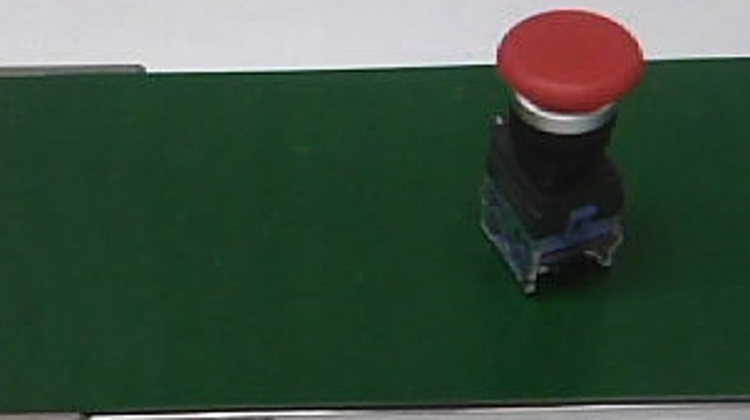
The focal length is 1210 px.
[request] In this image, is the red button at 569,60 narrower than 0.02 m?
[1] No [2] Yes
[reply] 1
